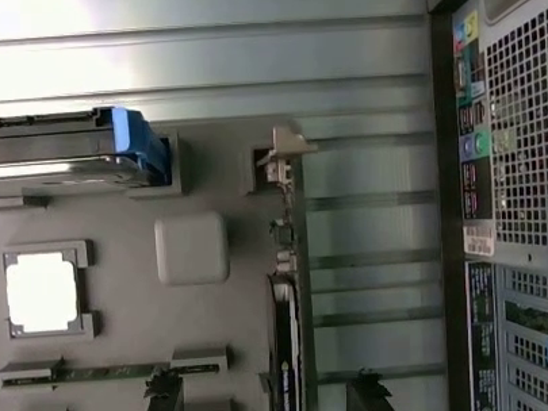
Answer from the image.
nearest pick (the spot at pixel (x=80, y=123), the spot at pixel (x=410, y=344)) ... The spot at pixel (x=80, y=123).
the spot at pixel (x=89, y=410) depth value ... 342 mm.
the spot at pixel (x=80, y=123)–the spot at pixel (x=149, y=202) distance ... 150 mm.
